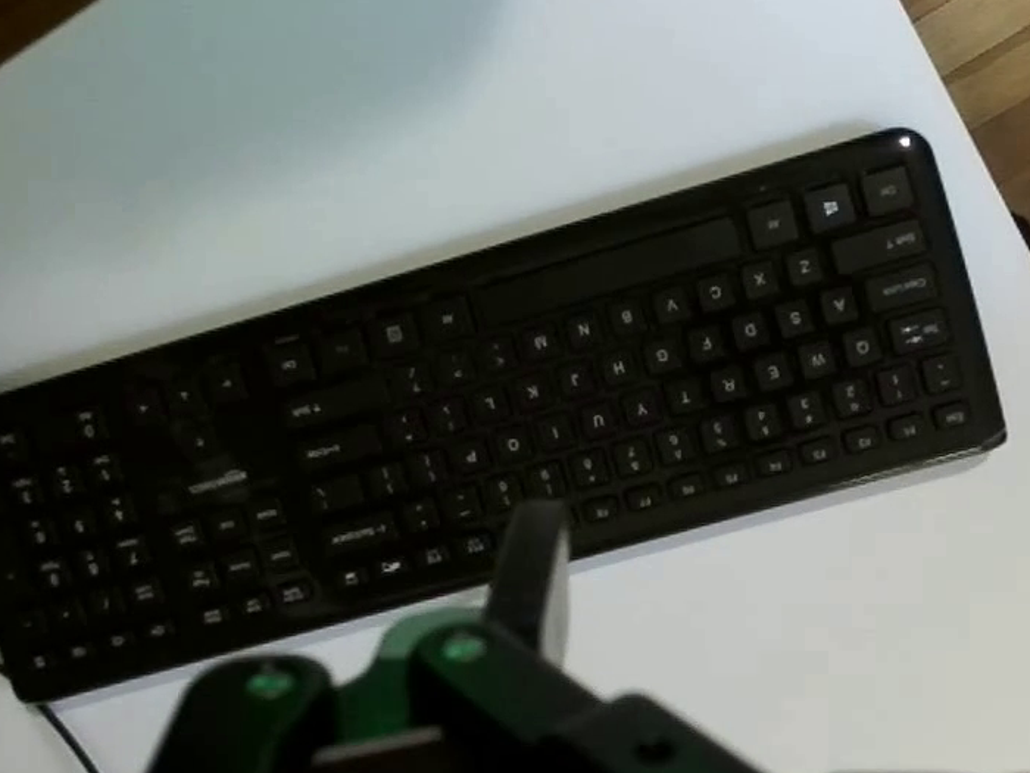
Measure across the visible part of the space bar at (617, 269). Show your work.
Actual span ≈ 11.4 cm
Edges: (475, 311), (738, 234)
Span in the image = √((738 − 475)² + (311 − 234)²) = 274 px
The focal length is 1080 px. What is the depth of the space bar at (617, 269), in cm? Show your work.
Distance from the camera = focal length × actual span / span in the image = 1080 × 11.4 / 274 = 44.9 cm
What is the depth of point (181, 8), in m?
0.46
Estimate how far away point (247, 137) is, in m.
0.47
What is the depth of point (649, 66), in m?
0.45
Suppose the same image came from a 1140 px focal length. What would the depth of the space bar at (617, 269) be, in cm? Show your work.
Distance from the camera = focal length × actual span / span in the image = 1140 × 11.4 / 274 = 47.4 cm
